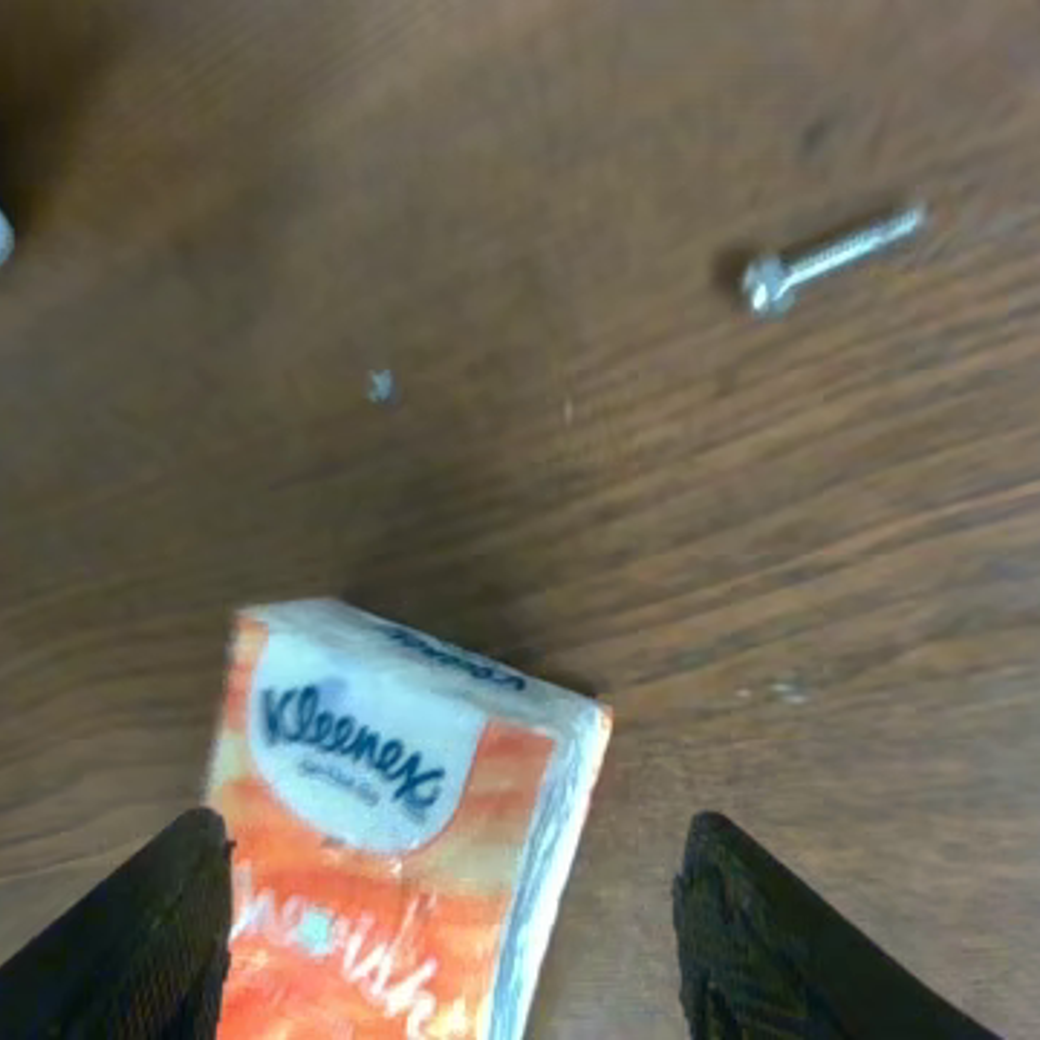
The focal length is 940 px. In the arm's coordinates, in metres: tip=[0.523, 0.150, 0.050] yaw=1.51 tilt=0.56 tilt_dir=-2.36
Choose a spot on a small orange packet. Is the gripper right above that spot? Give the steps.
Small orange packet: pixel (405, 764)
Going straight down, the gripper lands at: (524, 787)
Error right in the picture ≈ -0.016 m
Error up in the picture ≈ 0.001 m
Picture right, in the arm's axes = (cos(yaw), sin(yaw)) = (cos(1.51), sin(1.51)) = (0.061, 0.998)
Picture up, in the arm's axes = (-sin(yaw), cos(yaw)) = (-0.998, 0.061)
Move = error right · picture right + error up · picture up = -0.016 · (0.061, 0.998) + 0.001 · (-0.998, 0.061) = (-0.002, -0.016) m
Target = tip + move = (0.523, 0.150) + (-0.002, -0.016) = (0.521, 0.134) m
Distance to move = √((-0.002)² + (-0.016)²) = 0.016 m
Lined up (within 0.02 m)? 0.016 < 0.02, so yes
